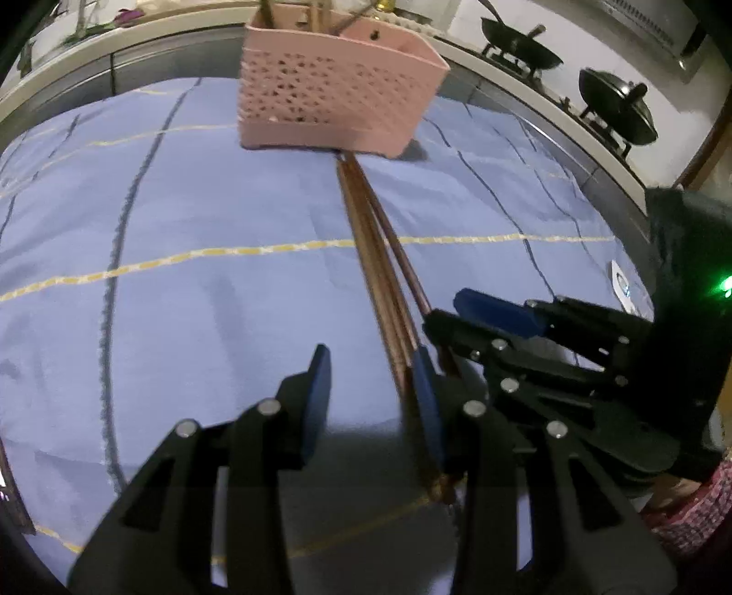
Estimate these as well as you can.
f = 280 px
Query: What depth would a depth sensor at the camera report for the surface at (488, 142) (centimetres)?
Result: 37.2 centimeters
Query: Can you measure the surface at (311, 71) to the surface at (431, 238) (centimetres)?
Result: 15.4 centimeters
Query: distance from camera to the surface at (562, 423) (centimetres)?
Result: 6.5 centimeters
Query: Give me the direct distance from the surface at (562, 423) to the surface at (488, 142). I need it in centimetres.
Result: 42.9 centimeters
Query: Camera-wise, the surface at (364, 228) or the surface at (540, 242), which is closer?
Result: the surface at (364, 228)
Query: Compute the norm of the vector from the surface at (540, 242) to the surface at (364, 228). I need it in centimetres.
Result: 20.1 centimeters
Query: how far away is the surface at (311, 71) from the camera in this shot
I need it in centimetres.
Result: 15.2 centimeters
